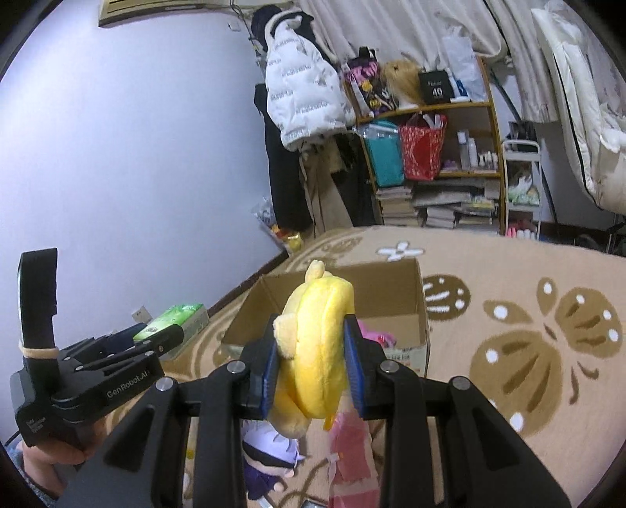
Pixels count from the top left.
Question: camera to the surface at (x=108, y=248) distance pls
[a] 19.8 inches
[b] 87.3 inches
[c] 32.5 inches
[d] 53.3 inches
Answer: c

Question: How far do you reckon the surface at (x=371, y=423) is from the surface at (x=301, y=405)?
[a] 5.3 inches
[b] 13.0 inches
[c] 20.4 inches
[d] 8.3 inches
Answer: d

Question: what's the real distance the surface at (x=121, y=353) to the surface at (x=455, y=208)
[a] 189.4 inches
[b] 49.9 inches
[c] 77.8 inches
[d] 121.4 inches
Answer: b

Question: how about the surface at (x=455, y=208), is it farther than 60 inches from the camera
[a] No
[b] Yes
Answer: a

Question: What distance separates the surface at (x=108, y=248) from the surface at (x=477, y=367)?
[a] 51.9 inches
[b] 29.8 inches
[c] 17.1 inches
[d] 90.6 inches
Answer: a

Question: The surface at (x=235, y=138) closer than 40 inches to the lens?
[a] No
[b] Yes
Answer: a

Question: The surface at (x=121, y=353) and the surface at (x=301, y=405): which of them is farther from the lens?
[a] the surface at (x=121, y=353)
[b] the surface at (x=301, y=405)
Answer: a

